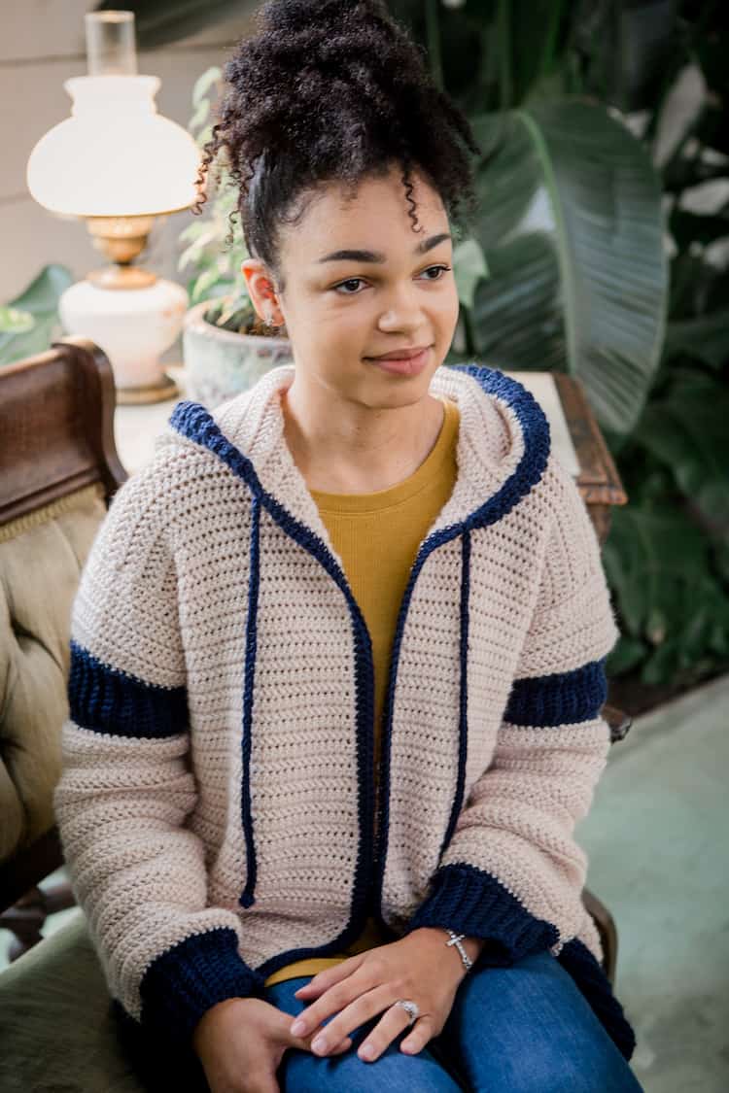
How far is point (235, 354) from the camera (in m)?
1.37
